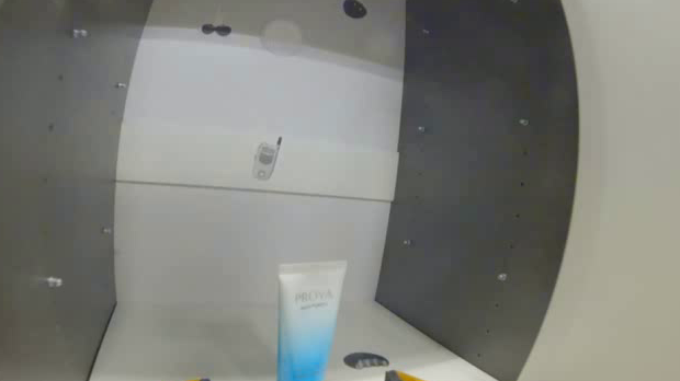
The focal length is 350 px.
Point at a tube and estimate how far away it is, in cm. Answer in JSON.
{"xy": [306, 336], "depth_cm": 24.2}
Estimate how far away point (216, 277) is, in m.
0.46
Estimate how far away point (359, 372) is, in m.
0.32
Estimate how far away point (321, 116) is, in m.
0.47
